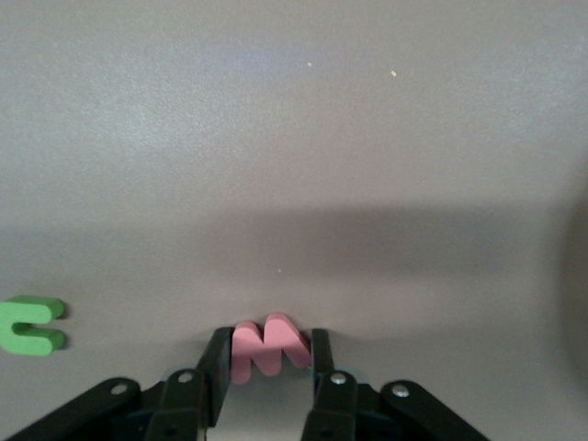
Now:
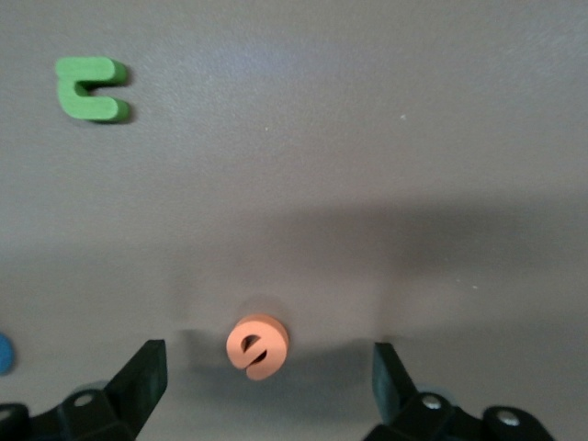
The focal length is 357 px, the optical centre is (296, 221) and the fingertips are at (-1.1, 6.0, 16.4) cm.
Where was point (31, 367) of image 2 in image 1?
out of view
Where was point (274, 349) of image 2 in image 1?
out of view
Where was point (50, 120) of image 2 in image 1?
out of view
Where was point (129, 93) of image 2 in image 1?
[65, 324]
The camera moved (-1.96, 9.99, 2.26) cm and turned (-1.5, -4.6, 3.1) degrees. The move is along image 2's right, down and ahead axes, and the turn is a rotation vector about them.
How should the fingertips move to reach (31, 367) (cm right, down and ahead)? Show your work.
Match in image 1: out of view, so can't triangulate
Depth ~ 17.0 cm
Right of the camera ~ -12.8 cm
Down from the camera ~ 7.0 cm
Offset = (right, down, depth) - fingertips = (-12.8, 7.0, 17.0) - (-1.1, 6.0, 16.4) = (-11.7, 1.0, 0.6) cm
Between the fingers? no
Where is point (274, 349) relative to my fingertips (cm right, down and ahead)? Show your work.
Match in image 1: out of view, so can't triangulate
Depth ~ 15.0 cm
Right of the camera = (x - centre x) * depth / focal length = (274 - 296) * 15.0 / 357 = -0.9 cm
Down from the camera = (y - centre y) * depth / focal length = (349 - 221) * 15.0 / 357 = 5.4 cm
Offset = (right, down, depth) - fingertips = (-0.9, 5.4, 15.0) - (-1.1, 6.0, 16.4) = (0.2, -0.6, -1.4) cm
Between the fingers? yes
